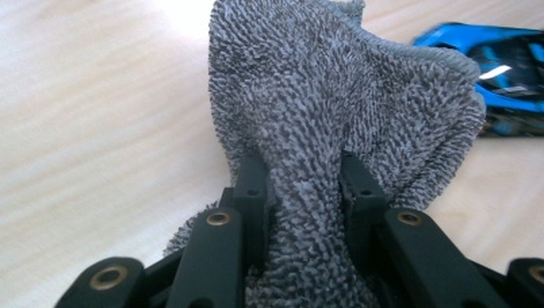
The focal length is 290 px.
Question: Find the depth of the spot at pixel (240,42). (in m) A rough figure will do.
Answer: 0.10

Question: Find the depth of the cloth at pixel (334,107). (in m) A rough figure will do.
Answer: 0.09

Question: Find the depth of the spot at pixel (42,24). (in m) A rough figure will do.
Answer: 0.19

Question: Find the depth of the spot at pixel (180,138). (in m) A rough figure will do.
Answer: 0.16

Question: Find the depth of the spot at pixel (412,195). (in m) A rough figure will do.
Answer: 0.10

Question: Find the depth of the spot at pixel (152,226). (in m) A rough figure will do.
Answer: 0.14

